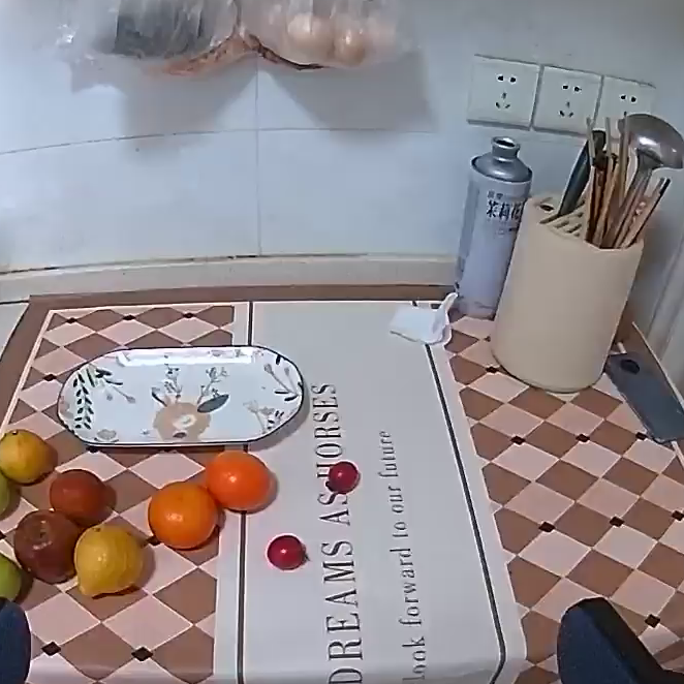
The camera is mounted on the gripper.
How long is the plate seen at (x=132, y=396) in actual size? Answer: 27.9 cm
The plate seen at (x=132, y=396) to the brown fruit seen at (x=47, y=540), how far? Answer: 23.7 cm
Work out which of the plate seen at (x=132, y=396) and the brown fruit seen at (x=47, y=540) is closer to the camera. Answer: The brown fruit
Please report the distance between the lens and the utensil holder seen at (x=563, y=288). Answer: 64.3 cm
